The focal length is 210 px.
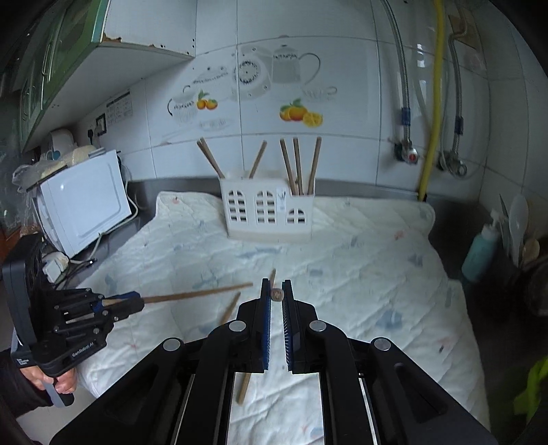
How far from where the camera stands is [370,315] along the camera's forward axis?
0.274 m

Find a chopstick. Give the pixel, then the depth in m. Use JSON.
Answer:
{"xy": [199, 293], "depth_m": 0.331}

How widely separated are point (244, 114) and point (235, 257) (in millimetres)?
340

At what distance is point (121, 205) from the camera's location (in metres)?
0.577

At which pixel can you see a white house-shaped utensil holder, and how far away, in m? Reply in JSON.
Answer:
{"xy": [267, 212], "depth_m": 0.431}

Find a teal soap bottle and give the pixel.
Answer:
(480,253)

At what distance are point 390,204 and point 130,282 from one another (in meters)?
0.589

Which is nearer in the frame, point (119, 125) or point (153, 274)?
point (153, 274)

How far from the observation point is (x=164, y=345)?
0.063m

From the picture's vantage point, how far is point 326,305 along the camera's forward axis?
11.92 inches

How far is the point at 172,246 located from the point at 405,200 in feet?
1.821

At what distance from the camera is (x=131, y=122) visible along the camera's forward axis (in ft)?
1.738

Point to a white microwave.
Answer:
(86, 202)

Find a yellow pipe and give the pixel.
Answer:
(437,102)

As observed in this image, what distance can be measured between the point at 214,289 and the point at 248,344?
0.944ft

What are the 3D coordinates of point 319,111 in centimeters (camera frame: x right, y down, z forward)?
(10.3, -27.3, 40.9)

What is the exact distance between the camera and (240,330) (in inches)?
2.96

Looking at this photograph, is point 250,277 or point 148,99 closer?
point 250,277

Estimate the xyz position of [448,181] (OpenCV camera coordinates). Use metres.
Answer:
(0.437, -0.128, 0.379)

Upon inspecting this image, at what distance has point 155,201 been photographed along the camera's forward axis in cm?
64.9

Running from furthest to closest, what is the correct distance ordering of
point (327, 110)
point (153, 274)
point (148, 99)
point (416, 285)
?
point (148, 99) > point (327, 110) > point (153, 274) > point (416, 285)

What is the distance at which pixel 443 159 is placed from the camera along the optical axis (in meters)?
0.342
